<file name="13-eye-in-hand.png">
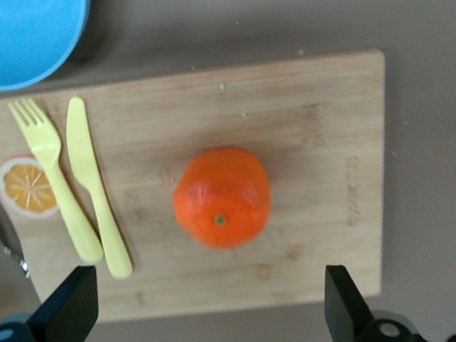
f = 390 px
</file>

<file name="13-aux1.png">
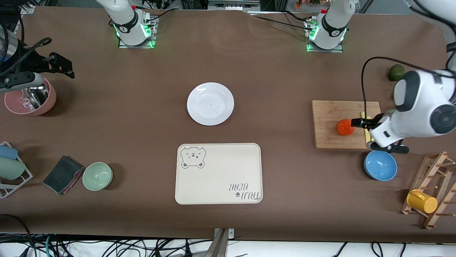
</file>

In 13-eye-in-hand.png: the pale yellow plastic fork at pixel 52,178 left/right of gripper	left
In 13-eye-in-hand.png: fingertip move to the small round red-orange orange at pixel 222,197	right: 0 mm, up: 6 mm, forward: 103 mm
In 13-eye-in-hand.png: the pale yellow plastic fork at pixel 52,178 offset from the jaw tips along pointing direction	152 mm
